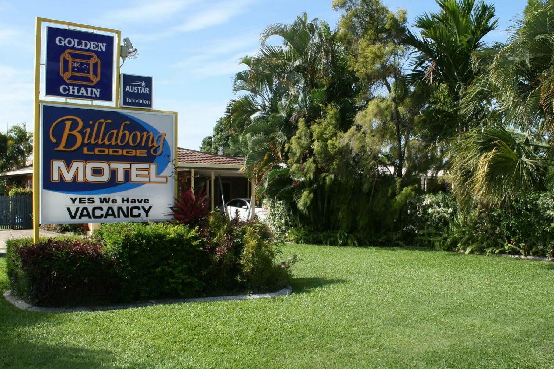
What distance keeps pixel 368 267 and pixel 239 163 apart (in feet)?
56.7

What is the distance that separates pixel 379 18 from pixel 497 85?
6.06m

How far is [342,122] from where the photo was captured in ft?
57.5

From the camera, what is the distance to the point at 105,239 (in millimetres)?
8551

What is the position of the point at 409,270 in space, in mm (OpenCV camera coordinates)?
(2746, 1782, 11750)

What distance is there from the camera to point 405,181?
1691 centimetres

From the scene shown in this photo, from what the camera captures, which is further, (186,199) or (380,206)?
(380,206)

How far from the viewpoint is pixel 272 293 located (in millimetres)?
9065

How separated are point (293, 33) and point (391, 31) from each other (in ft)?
10.6

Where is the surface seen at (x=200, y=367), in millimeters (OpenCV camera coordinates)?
(-713, 1706, 5365)

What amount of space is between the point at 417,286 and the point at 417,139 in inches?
293

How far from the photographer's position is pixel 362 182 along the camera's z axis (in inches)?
682

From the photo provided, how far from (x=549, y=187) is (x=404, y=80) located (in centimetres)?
580

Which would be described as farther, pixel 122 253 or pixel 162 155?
pixel 162 155

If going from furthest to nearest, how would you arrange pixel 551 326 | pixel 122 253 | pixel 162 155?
pixel 162 155 > pixel 122 253 > pixel 551 326

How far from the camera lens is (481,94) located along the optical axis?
1329cm

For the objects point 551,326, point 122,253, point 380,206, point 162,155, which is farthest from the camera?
point 380,206

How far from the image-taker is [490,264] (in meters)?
12.4

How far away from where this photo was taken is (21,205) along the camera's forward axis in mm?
25331

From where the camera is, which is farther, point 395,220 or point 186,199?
point 395,220

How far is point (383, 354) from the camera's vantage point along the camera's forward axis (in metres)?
5.73

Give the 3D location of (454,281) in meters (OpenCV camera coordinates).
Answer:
(3.24, 1.76, 10.30)

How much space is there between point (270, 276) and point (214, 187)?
24.0 metres
